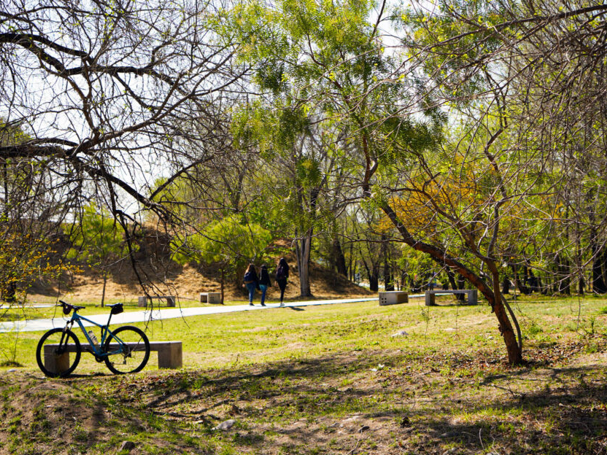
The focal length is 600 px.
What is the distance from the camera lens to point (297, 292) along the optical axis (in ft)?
123

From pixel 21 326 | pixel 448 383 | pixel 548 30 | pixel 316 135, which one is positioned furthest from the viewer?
pixel 21 326

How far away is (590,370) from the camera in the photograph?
6.72 metres

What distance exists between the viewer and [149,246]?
335 inches

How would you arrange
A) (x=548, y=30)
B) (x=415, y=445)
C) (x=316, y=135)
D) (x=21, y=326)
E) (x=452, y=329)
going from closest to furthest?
1. (x=548, y=30)
2. (x=415, y=445)
3. (x=316, y=135)
4. (x=452, y=329)
5. (x=21, y=326)

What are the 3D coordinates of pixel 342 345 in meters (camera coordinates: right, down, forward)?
(0.72, 2.17, 10.92)

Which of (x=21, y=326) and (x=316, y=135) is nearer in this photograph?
(x=316, y=135)

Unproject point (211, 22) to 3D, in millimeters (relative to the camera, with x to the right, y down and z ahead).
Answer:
(-1111, -2467, 7215)

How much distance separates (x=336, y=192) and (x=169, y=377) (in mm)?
3626

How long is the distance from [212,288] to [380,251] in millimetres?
14874

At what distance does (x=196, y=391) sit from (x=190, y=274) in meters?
30.3

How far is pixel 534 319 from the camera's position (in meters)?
11.1

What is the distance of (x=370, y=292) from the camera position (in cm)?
4123

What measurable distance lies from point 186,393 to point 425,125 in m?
4.53

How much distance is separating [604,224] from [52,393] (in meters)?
5.14

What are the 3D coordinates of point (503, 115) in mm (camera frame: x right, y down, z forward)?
(1604, -897, 4747)

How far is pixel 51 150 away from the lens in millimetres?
6709

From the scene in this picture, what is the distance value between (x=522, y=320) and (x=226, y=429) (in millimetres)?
7038

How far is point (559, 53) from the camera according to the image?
11.3 ft

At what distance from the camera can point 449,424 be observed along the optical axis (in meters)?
5.36

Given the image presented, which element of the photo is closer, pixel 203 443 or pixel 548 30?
pixel 548 30

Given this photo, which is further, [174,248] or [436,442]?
[174,248]

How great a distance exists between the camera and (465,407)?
5.85m
